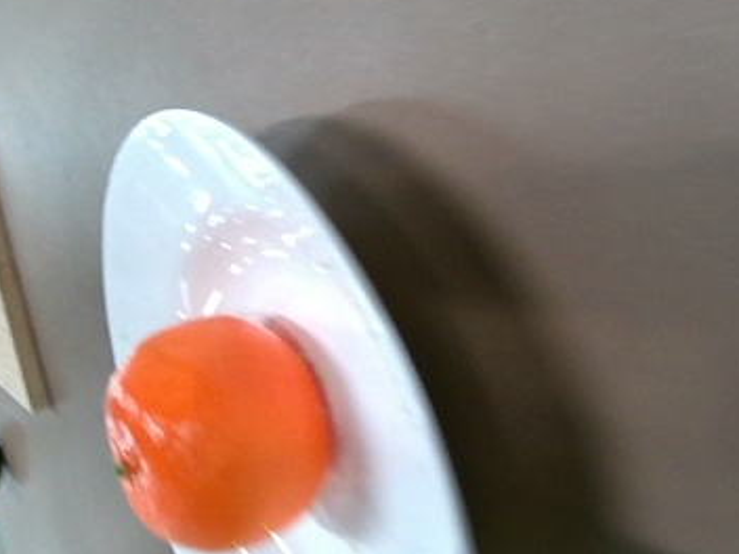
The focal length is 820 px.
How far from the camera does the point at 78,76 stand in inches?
15.68

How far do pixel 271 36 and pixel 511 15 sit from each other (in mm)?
99

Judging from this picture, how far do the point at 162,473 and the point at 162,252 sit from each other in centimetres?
9.2

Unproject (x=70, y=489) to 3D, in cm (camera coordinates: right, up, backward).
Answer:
(-25.2, -18.1, -69.5)

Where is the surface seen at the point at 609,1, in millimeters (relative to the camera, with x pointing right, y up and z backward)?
(42, 48, -141)

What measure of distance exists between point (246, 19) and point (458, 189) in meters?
0.103

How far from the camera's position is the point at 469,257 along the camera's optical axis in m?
0.189

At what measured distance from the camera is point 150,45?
0.316 metres

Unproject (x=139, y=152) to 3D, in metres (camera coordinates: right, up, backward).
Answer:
(-0.074, 0.040, -0.270)

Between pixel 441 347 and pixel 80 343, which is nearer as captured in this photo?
pixel 441 347

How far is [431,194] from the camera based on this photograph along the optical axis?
0.195 metres

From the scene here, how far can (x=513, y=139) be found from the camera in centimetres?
16.9

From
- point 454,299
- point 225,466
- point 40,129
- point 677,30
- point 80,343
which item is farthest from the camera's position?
point 80,343

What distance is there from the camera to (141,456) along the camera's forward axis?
0.769 ft

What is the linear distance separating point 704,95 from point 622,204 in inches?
1.02

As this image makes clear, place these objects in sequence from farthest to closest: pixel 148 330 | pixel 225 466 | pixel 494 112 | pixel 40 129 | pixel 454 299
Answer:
pixel 40 129
pixel 148 330
pixel 225 466
pixel 454 299
pixel 494 112

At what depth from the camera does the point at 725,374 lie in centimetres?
13.8

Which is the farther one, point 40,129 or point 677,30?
point 40,129

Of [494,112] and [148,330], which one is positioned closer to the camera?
[494,112]

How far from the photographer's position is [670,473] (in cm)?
15.4

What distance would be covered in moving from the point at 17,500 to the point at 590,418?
0.983m

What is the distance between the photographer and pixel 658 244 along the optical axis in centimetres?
14.4
